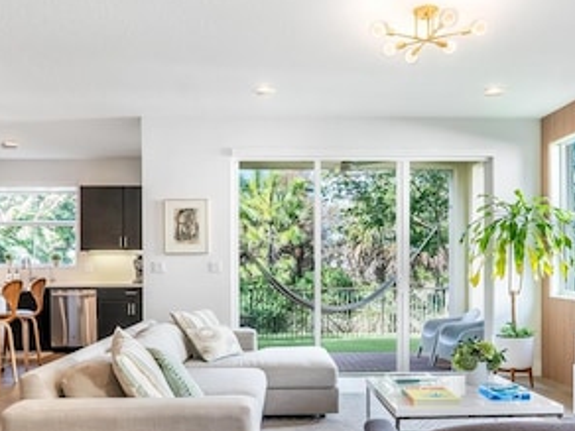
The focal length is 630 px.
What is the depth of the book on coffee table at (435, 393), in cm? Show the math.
Endpoints: (404, 395), (459, 395)
Real size ≈ 28.0 cm
Size in the image = 459 − 404 = 55 px
Depth = focal length × real size / size in the image = 630 × 28.0 / 55 = 320.7 cm
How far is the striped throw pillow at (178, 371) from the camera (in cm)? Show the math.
Endpoints: (155, 347), (191, 397)
Real size ≈ 28.6 cm
Size in the image = √((191 − 155)² + (397 − 347)²) = 62 px
Depth = focal length × real size / size in the image = 630 × 28.6 / 62 = 290.6 cm
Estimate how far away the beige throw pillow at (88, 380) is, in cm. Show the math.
Endpoints: (59, 386), (121, 385)
Real size ≈ 26.9 cm
Size in the image = √((121 − 59)² + (386 − 385)²) = 62 px
Depth = focal length × real size / size in the image = 630 × 26.9 / 62 = 273.3 cm
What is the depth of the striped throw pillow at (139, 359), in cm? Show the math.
Endpoints: (115, 329), (153, 398)
Real size ≈ 33.8 cm
Size in the image = √((153 − 115)² + (398 − 329)²) = 79 px
Depth = focal length × real size / size in the image = 630 × 33.8 / 79 = 269.5 cm
